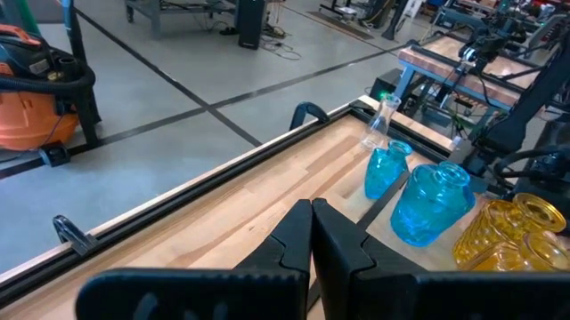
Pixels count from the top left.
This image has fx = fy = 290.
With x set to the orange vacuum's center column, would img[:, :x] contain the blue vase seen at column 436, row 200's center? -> no
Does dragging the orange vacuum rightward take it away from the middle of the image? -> no
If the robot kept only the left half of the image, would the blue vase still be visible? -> no
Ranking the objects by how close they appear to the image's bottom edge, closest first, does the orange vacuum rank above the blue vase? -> no
